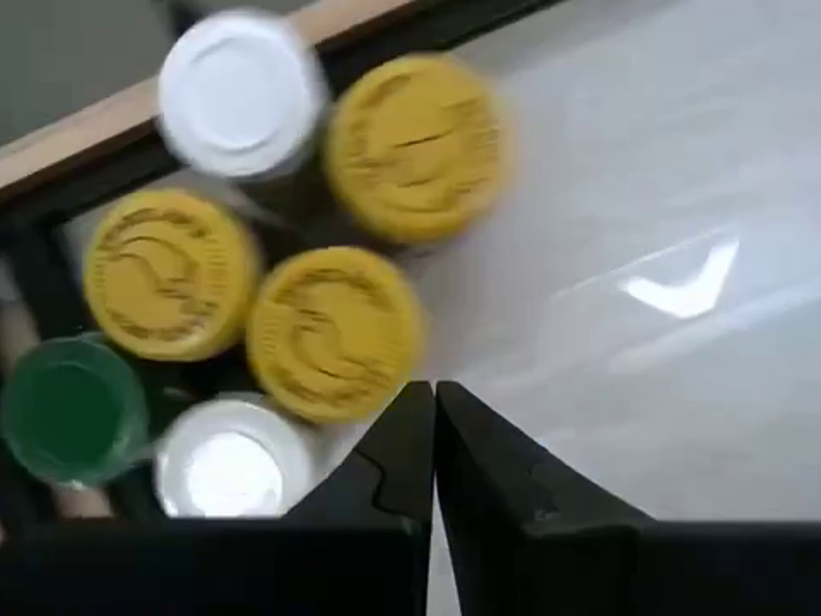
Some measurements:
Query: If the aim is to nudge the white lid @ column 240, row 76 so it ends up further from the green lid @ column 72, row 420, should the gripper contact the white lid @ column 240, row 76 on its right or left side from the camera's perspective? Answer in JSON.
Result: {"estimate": "left"}
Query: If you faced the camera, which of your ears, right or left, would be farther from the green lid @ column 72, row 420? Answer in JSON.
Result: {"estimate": "left"}
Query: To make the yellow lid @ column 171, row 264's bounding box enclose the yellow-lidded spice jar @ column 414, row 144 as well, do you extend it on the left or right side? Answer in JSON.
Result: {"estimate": "right"}
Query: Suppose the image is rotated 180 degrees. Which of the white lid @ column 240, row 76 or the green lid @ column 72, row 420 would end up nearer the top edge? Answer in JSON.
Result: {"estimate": "the green lid"}
